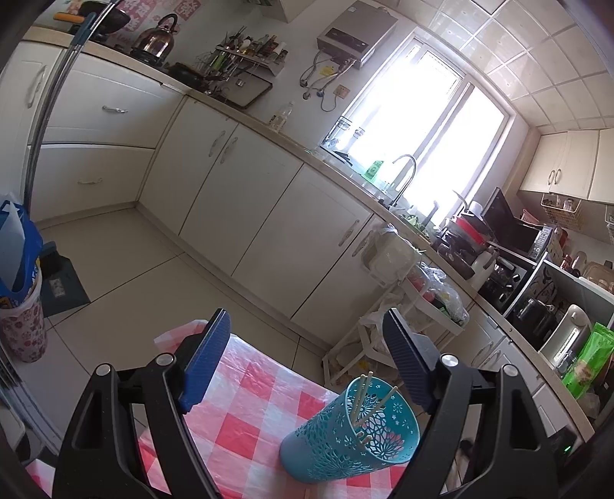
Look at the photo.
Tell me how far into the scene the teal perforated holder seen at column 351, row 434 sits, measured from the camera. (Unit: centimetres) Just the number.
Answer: 17.4
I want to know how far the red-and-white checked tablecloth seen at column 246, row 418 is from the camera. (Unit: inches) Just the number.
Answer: 10.5
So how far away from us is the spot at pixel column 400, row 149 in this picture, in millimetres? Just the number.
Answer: 1462
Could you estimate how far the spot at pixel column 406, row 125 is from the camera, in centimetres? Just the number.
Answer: 141.8
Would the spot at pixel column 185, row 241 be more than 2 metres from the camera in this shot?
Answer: no
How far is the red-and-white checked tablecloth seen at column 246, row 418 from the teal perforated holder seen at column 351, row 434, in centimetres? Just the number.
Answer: 17.2
